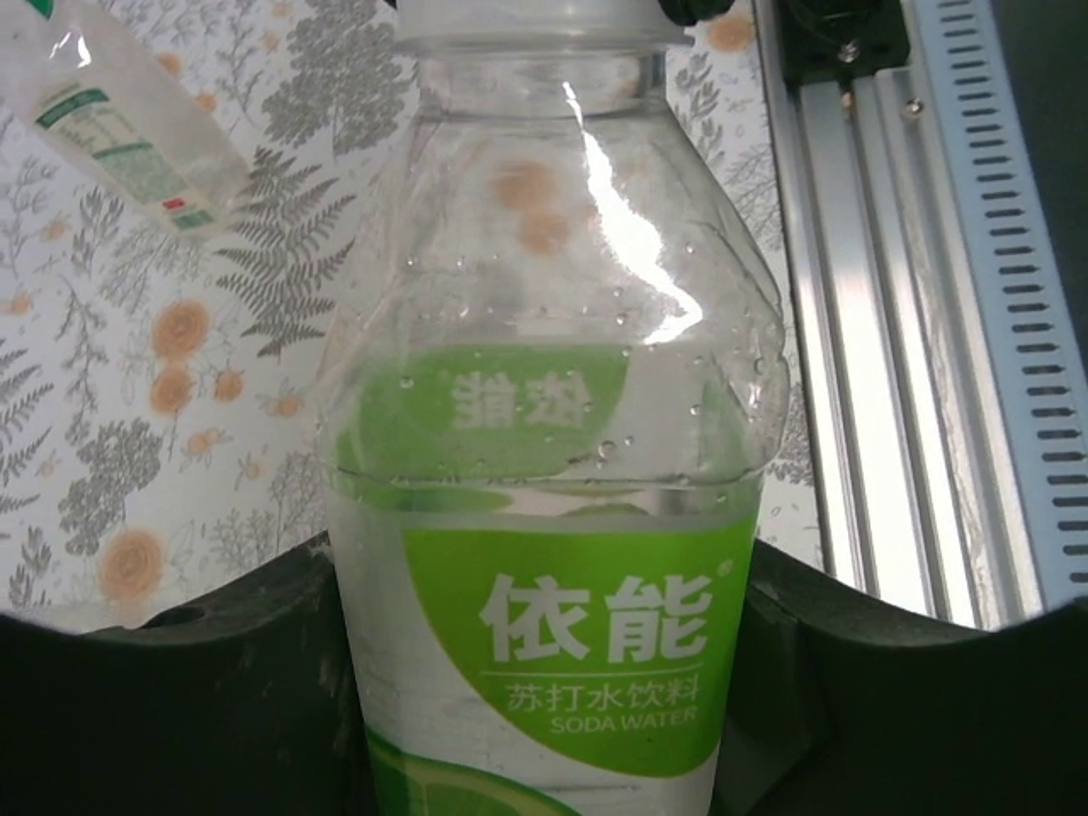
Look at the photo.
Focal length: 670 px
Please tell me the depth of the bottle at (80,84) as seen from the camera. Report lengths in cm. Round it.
32 cm
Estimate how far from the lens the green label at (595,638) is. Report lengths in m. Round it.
0.07 m
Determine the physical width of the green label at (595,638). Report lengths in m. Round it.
0.03 m
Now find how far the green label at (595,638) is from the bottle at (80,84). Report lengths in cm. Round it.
39 cm
